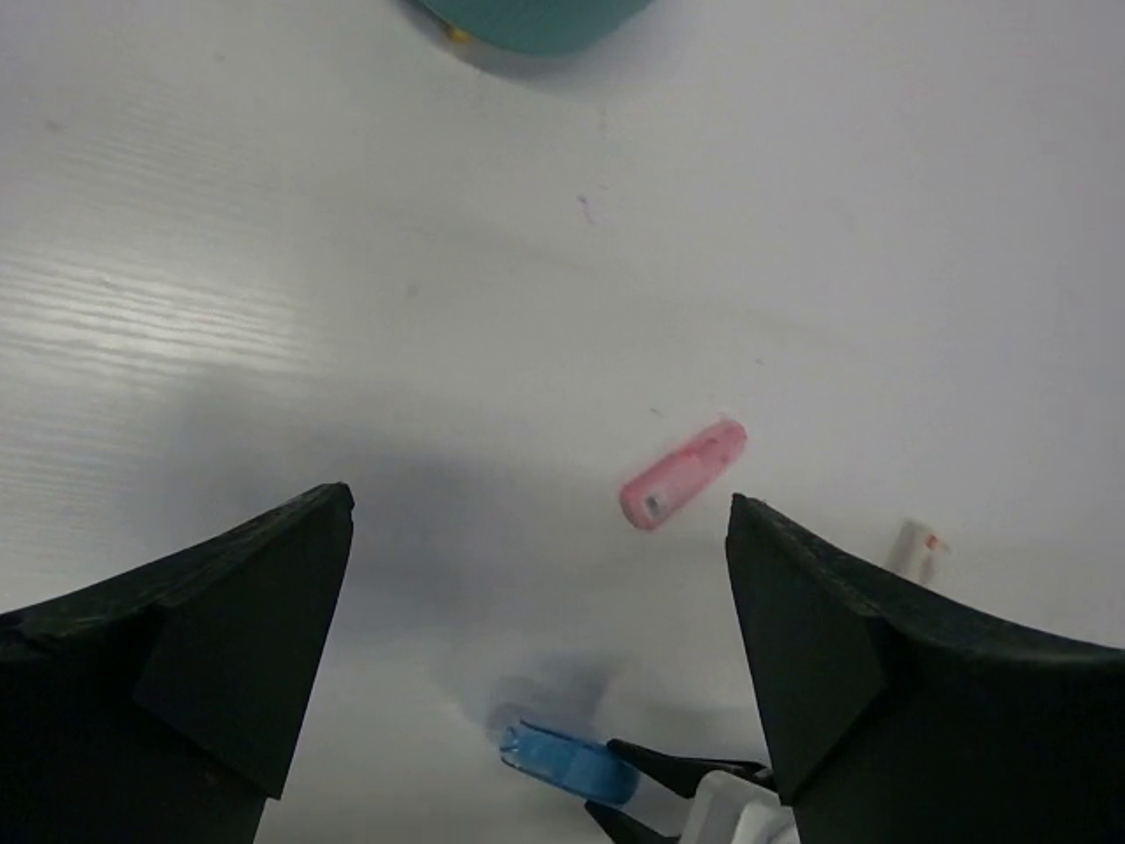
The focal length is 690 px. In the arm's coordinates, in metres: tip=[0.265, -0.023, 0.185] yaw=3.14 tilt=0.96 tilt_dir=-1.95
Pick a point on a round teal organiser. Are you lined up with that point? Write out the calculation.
Round teal organiser: at (545, 27)
Going straight down, the gripper lands at: (364, 460)
Offset right in the image: about 0.060 m
Offset up in the image: about 0.178 m
Image right, in the arm's axes = (cos(yaw), sin(yaw)) = (cos(3.14), sin(3.14)) = (-1.000, 0.002)
Image up, in the arm's axes = (-sin(yaw), cos(yaw)) = (-0.002, -1.000)
Move = offset right * image right + offset up * image up = 0.060 * (-1.000, 0.002) + 0.178 * (-0.002, -1.000) = (-0.060, -0.178) m
New position = tip + move = (0.265, -0.023) + (-0.060, -0.178) = (0.205, -0.201) m
Length of the move = sqrt((-0.060)^2 + (-0.178)^2) = 0.188 m
Lined up (within 0.02 m)? 0.188 >= 0.02, so no
